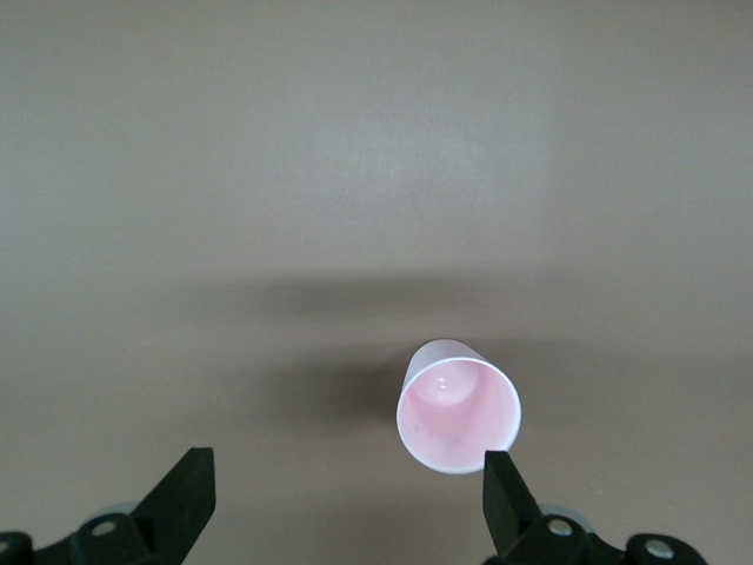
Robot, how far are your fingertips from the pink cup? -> 208 mm
